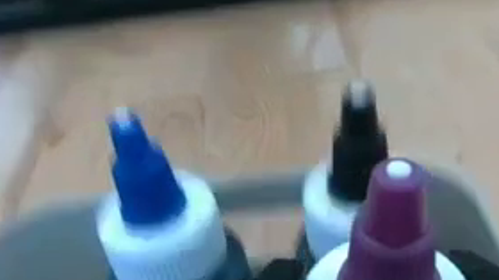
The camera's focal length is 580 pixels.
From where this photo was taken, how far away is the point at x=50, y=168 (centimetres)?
~32.6 centimetres
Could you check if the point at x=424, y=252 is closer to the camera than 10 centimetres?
yes
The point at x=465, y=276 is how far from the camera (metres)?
~0.088 metres
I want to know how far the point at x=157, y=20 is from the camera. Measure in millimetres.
~465 millimetres
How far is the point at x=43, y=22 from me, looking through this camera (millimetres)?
~472 millimetres
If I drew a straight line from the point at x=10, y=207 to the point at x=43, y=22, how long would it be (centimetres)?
~21.2 centimetres
